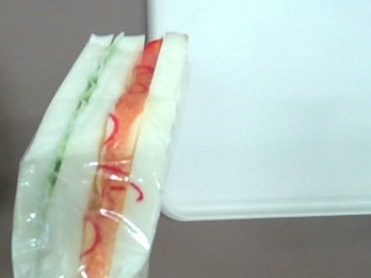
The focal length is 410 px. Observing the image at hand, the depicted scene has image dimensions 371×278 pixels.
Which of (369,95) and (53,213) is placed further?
(369,95)

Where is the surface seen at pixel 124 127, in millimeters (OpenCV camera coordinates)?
(-22, -4, 143)

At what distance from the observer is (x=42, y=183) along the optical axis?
0.425 ft

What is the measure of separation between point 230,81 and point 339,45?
0.116m

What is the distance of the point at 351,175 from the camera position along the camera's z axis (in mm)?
466

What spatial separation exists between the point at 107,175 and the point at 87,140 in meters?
0.016

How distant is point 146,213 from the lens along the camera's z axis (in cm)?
12.9

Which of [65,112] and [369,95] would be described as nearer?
[65,112]

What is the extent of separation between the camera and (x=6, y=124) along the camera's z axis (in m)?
0.412

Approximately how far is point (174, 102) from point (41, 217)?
64 mm

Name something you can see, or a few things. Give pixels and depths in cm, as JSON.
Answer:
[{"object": "sandwich", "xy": [102, 169], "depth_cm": 13.3}, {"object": "cream tray", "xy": [320, 84], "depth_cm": 44.7}]

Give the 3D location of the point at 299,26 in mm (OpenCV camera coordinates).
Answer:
(114, -114, 436)

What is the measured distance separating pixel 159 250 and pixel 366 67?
0.289m

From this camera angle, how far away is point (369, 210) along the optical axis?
47.5cm

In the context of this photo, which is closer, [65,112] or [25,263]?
[25,263]

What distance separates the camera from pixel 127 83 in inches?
6.48

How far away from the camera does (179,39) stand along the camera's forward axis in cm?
18.5

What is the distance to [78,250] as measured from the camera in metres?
0.119
